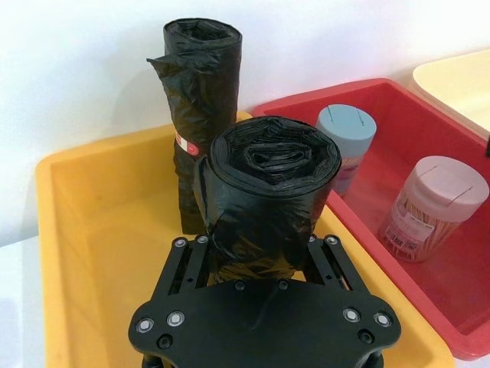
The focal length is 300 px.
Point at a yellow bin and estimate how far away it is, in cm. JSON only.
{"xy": [109, 218], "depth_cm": 27.2}
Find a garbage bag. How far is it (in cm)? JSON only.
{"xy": [197, 70], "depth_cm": 16.4}
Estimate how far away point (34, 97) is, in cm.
20.0
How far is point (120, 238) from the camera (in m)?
0.260
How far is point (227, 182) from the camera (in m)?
0.106
